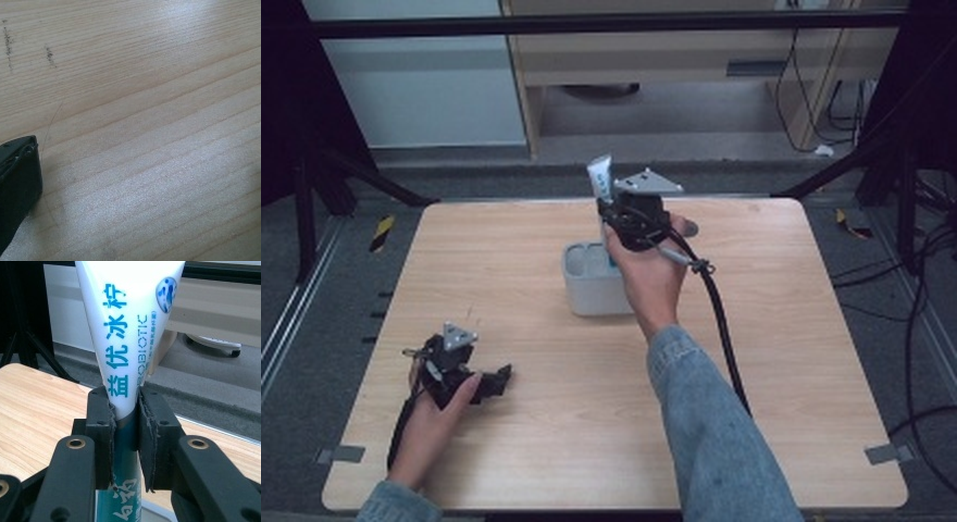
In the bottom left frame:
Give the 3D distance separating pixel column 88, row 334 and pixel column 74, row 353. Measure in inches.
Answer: approximately 8.3 inches
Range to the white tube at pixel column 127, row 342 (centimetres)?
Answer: approximately 8.3 centimetres
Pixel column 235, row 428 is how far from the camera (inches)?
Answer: approximately 48.1 inches
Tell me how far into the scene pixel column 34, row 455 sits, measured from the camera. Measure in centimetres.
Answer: approximately 33.0 centimetres
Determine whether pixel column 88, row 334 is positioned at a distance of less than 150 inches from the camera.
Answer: yes
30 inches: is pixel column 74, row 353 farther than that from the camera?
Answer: yes
